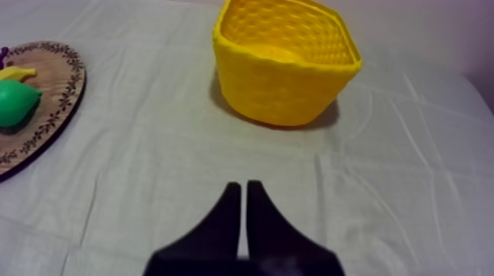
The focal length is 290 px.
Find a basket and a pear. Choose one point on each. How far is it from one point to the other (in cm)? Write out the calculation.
Basket: at (283, 65), depth ~ 28.0 cm
Pear: at (16, 103), depth ~ 26.1 cm
Gap across the image ~ 32.5 cm
Depth gap = 28.0 - 26.1 = 1.9 cm
Distance = sqrt(gap across the image**2 + depth gap**2) = sqrt(32.5**2 + 1.9**2) = 32.6 cm
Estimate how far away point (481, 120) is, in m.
0.514
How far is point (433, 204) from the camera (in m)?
0.327
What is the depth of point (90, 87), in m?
0.352
